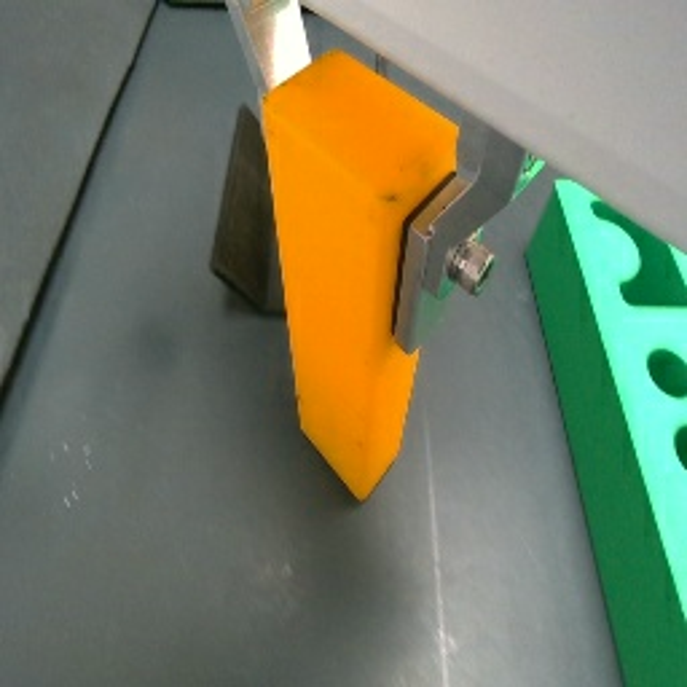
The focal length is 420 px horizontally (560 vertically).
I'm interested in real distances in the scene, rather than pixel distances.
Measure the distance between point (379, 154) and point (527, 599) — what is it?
18.3cm

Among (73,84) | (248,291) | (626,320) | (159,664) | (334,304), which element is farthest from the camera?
(73,84)

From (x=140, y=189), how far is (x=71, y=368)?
12.2cm

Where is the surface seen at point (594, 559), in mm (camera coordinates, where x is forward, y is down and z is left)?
(215, 84, -134)

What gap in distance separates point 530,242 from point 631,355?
104 mm

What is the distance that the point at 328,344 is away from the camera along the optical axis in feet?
0.577

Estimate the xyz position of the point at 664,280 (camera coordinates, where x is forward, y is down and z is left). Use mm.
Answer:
(244, -28, -194)

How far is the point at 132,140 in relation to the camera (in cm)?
34.6

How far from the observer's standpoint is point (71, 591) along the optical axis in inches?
8.09

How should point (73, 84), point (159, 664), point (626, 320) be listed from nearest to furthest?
point (159, 664) → point (626, 320) → point (73, 84)

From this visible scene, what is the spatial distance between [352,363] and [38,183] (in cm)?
25.8

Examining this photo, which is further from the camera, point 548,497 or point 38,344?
point 38,344

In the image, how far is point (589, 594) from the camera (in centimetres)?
20.9

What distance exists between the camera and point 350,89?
0.131 meters

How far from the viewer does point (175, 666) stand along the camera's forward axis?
193 mm

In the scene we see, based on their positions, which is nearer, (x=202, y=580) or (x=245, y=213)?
(x=202, y=580)

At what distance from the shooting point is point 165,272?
29.0 centimetres

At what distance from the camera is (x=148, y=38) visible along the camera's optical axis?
40.9 centimetres

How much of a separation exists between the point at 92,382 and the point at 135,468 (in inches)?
2.15

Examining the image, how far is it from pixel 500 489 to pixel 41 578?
0.241 meters

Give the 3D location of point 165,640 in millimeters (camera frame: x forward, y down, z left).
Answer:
(198, 106, 81)

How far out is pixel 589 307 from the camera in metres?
0.224
